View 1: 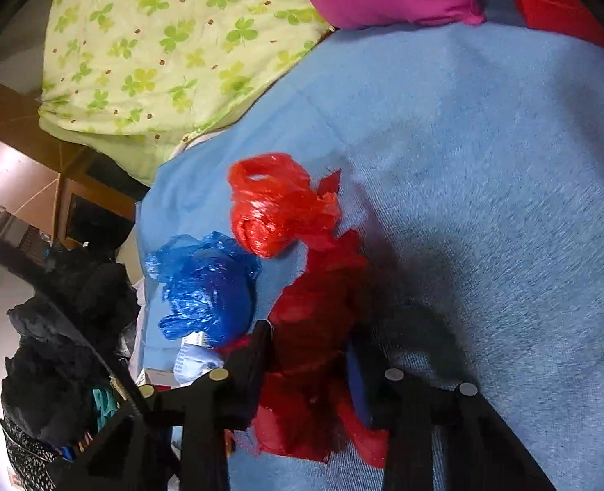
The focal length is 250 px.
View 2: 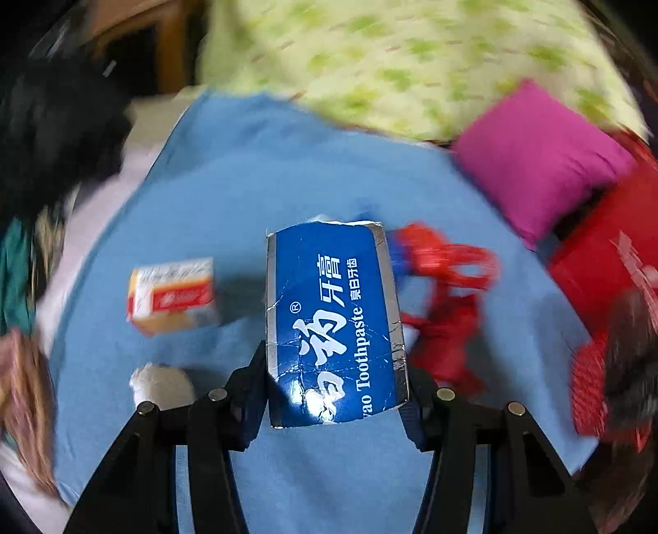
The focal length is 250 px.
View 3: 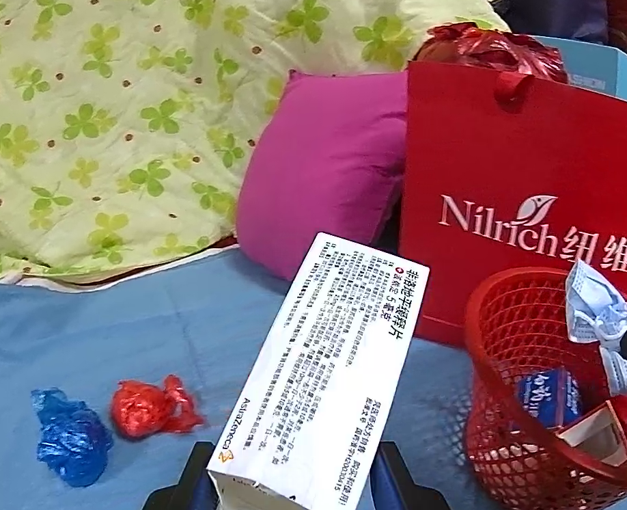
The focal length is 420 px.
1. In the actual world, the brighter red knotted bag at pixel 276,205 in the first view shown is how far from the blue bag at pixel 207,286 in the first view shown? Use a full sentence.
Between the brighter red knotted bag at pixel 276,205 in the first view shown and the blue bag at pixel 207,286 in the first view shown, the distance is 7.2 cm.
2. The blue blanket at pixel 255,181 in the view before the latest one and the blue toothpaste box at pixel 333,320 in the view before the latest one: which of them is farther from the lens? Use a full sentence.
Comparing how far the blue blanket at pixel 255,181 in the view before the latest one and the blue toothpaste box at pixel 333,320 in the view before the latest one are from the camera, the farther is the blue blanket.
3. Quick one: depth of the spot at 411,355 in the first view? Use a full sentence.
Measured from the camera, the spot at 411,355 in the first view is 9.7 cm away.
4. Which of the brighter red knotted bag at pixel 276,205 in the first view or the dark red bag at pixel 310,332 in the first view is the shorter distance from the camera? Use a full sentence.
The nearer to the camera, of the brighter red knotted bag at pixel 276,205 in the first view and the dark red bag at pixel 310,332 in the first view, is the dark red bag.
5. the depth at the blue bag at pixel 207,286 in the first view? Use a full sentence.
The range from the camera to the blue bag at pixel 207,286 in the first view is 16.2 cm.
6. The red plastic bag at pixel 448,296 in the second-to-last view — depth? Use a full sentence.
Relative to the camera, the red plastic bag at pixel 448,296 in the second-to-last view sits at a depth of 25.7 cm.
